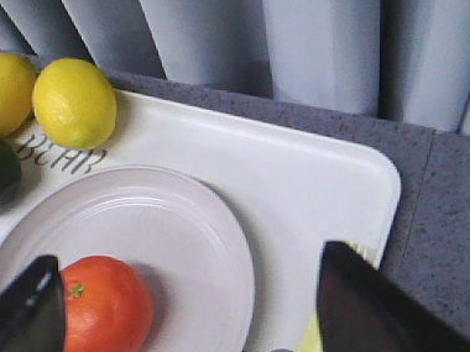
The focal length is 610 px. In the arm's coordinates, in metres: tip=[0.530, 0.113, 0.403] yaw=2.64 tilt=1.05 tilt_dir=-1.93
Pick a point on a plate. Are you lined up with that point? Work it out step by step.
Plate: pixel (149, 216)
Going straight down, the gripper lands: below the image
Offset right in the image ≈ -0.106 m
Offset up in the image ≈ 0.186 m
Image right, in the arm's axes = (cos(yaw), sin(yaw)) = (cos(2.64), sin(2.64)) = (-0.877, 0.481)
Image up, in the arm's axes = (-sin(yaw), cos(yaw)) = (-0.481, -0.877)
Move = offset right × image right + offset up × image up = -0.106 × (-0.877, 0.481) + 0.186 × (-0.481, -0.877) = (0.003, -0.214) m
New position = tip + move = (0.530, 0.113) + (0.003, -0.214) = (0.533, -0.101) m
Length of the move = √(0.003² + (-0.214)²) = 0.214 m
Lined up (within 0.02 m)? 0.214 ≥ 0.02, so no
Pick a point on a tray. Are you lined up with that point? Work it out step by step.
Tray: pixel (301, 190)
Going straight down, the gripper lands: below the image
Offset right in the image ≈ 0.009 m
Offset up in the image ≈ 0.191 m
Image right, in the arm's axes = (cos(yaw), sin(yaw)) = (cos(2.64), sin(2.64)) = (-0.877, 0.481)
Image up, in the arm's axes = (-sin(yaw), cos(yaw)) = (-0.481, -0.877)
Move = offset right × image right + offset up × image up = 0.009 × (-0.877, 0.481) + 0.191 × (-0.481, -0.877) = (-0.100, -0.163) m
New position = tip + move = (0.530, 0.113) + (-0.100, -0.163) = (0.430, -0.050) m
Length of the move = √((-0.100)² + (-0.163)²) = 0.191 m
Lined up (within 0.02 m)? 0.191 ≥ 0.02, so no
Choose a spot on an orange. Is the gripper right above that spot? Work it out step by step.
Orange: pixel (108, 297)
Going straight down, the gripper lands: below the image
Offset right in the image ≈ -0.110 m
Offset up in the image ≈ 0.101 m
Image right, in the arm's axes = (cos(yaw), sin(yaw)) = (cos(2.64), sin(2.64)) = (-0.877, 0.481)
Image up, in the arm's axes = (-sin(yaw), cos(yaw)) = (-0.481, -0.877)
Move = offset right × image right + offset up × image up = -0.110 × (-0.877, 0.481) + 0.101 × (-0.481, -0.877) = (0.048, -0.141) m
New position = tip + move = (0.530, 0.113) + (0.048, -0.141) = (0.578, -0.028) m
Length of the move = √(0.048² + (-0.141)²) = 0.149 m
Lined up (within 0.02 m)? 0.149 ≥ 0.02, so no
